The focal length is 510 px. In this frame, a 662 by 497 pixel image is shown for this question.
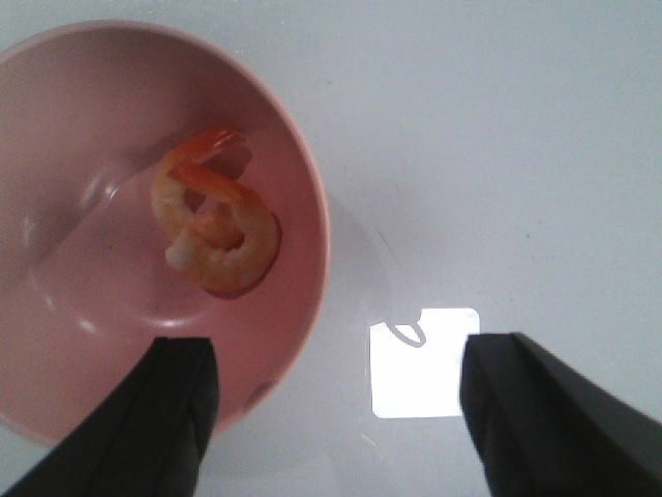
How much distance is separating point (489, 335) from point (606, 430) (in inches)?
1.37

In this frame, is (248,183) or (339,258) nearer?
(248,183)

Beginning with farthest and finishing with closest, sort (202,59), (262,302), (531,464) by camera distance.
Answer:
(262,302)
(202,59)
(531,464)

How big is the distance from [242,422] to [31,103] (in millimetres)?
152

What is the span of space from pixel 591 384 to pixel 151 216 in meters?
0.177

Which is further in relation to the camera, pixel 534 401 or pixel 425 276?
pixel 425 276

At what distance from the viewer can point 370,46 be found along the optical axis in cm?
22.2

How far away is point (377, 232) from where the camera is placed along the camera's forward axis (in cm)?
22.4

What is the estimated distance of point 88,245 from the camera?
0.211 m

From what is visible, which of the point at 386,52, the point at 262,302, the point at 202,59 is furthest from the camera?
the point at 386,52

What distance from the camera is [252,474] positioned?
22.8cm

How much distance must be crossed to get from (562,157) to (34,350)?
0.224 meters

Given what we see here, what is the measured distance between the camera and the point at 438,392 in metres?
0.226

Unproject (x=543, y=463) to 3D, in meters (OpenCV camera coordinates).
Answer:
(0.032, 0.034, 0.076)

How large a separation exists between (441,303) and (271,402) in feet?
0.285

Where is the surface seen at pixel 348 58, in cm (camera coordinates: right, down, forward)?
(0.9, -7.7, 22.1)

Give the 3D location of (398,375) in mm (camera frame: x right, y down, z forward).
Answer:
(31, 61, 226)

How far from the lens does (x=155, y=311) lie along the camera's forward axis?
8.40 inches

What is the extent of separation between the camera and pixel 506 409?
3.44 inches

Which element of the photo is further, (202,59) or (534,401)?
(202,59)

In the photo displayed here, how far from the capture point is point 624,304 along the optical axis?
0.224 meters

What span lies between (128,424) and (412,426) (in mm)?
169

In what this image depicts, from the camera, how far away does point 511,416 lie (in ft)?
0.281
